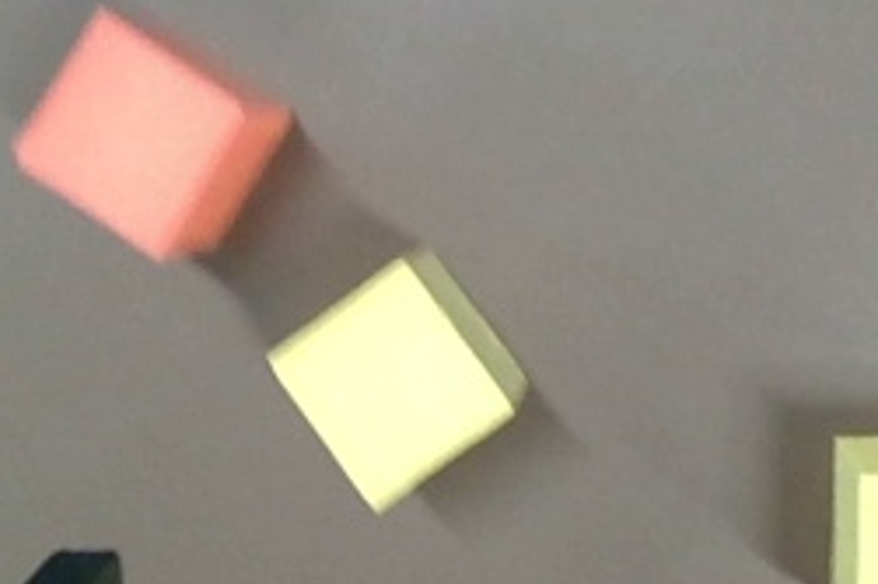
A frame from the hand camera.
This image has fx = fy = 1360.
To drag a cursor across this photo from the orange block seen at <145, 134> to the yellow block seen at <400, 372>, which way would you move the mouse, left or right? -> right
In a swap of the orange block seen at <145, 134> and the yellow block seen at <400, 372>, is the yellow block seen at <400, 372>'s trip across the image toward the left or right? -> left
In pixel coordinates with the origin at the top-left and y increasing downward, which has the smaller y value: the orange block seen at <145, 134> or the yellow block seen at <400, 372>? -> the orange block
